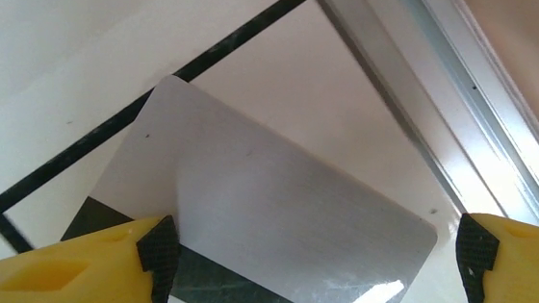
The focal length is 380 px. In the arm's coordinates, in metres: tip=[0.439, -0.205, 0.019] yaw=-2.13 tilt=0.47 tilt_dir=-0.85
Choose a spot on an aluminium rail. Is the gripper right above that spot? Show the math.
Aluminium rail: pixel (385, 24)
Going straight down, the gripper lands at: (312, 226)
Error right in the picture ≈ 0.021 m
Error up in the picture ≈ 0.052 m
Picture right, in the arm's axes = (cos(yaw), sin(yaw)) = (cos(-2.13), sin(-2.13)) = (-0.531, -0.848)
Picture up, in the arm's axes = (-sin(yaw), cos(yaw)) = (0.848, -0.531)
Move = error right × picture right + error up × picture up = 0.021 × (-0.531, -0.848) + 0.052 × (0.848, -0.531) = (0.033, -0.045) m
New position = tip + move = (0.439, -0.205) + (0.033, -0.045) = (0.472, -0.250) m
Length of the move = √(0.033² + (-0.045)²) = 0.056 m
Lined up (within 0.02 m)? 0.056 ≥ 0.02, so no
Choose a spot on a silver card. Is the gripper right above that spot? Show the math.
Silver card: pixel (269, 197)
Going straight down, the gripper lands at: (312, 226)
Error right in the picture ≈ -0.011 m
Error up in the picture ≈ 0.008 m
Picture right, in the arm's axes = (cos(yaw), sin(yaw)) = (cos(-2.13), sin(-2.13)) = (-0.531, -0.848)
Picture up, in the arm's axes = (-sin(yaw), cos(yaw)) = (0.848, -0.531)
Move = error right × picture right + error up × picture up = -0.011 × (-0.531, -0.848) + 0.008 × (0.848, -0.531) = (0.013, 0.005) m
New position = tip + move = (0.439, -0.205) + (0.013, 0.005) = (0.452, -0.200) m
Length of the move = √(0.013² + 0.005²) = 0.014 m
Lined up (within 0.02 m)? 0.014 < 0.02, so yes
